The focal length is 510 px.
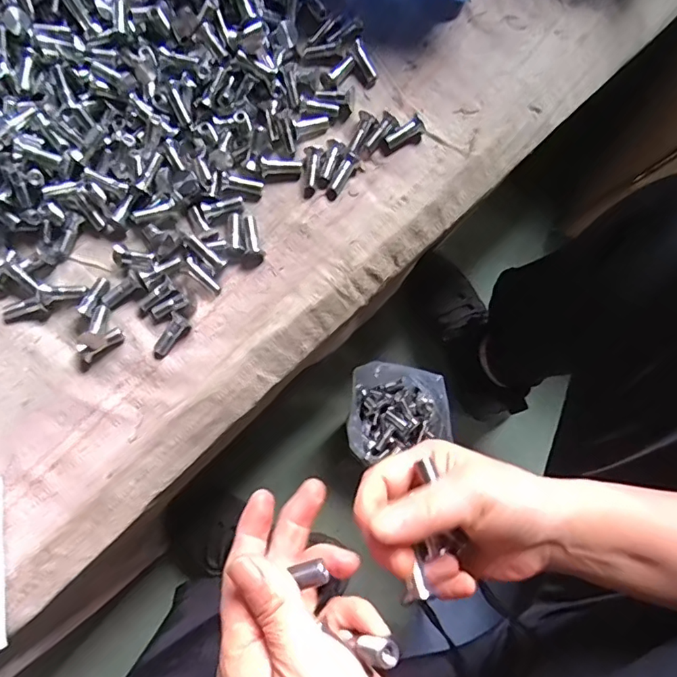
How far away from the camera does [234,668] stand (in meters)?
0.22

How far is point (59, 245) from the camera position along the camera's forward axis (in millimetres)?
441

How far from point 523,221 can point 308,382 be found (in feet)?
1.25

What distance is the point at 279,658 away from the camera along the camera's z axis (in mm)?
210

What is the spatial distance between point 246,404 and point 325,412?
314mm

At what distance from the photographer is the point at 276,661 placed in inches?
8.27

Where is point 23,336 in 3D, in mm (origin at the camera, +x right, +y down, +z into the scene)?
(-265, -2, 432)

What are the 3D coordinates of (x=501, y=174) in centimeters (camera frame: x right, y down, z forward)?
(15.3, -15.4, 48.1)

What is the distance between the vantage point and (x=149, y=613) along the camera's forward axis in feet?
2.16

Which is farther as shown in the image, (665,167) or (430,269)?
(430,269)

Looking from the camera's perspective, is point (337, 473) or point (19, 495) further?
point (337, 473)

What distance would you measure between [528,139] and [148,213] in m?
0.35

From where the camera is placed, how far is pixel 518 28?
0.47 m

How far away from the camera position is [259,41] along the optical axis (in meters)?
0.43

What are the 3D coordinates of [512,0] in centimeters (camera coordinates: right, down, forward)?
(16.5, -32.0, 48.5)

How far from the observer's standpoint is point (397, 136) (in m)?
0.45

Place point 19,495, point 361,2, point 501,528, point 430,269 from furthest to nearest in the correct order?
point 430,269, point 361,2, point 19,495, point 501,528

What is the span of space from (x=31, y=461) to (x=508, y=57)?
539mm

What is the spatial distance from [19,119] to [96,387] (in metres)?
0.23

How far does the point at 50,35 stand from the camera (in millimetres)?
444

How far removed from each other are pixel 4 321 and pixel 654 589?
0.50m

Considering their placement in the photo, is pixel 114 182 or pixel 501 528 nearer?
pixel 501 528

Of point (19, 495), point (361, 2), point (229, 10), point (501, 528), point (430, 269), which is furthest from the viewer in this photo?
point (430, 269)
